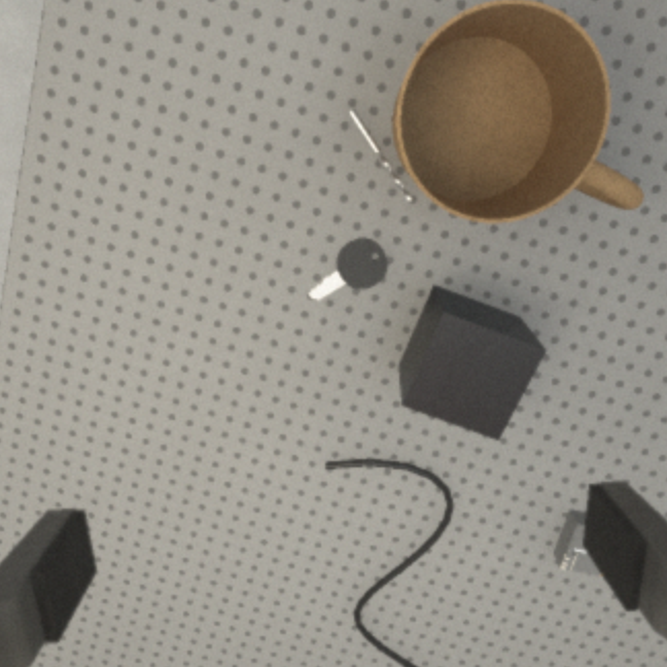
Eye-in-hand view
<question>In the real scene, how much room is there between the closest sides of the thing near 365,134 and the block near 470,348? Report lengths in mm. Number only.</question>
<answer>46</answer>
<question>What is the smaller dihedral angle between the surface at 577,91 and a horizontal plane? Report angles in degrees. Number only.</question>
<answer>90</answer>
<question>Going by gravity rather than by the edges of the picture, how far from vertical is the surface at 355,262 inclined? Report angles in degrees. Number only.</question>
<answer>90</answer>
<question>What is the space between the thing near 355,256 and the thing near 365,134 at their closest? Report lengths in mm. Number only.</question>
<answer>26</answer>
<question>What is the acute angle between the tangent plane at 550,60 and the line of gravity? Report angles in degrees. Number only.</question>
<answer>0</answer>
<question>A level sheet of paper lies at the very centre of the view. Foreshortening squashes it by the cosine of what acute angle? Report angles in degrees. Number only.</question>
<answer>20</answer>
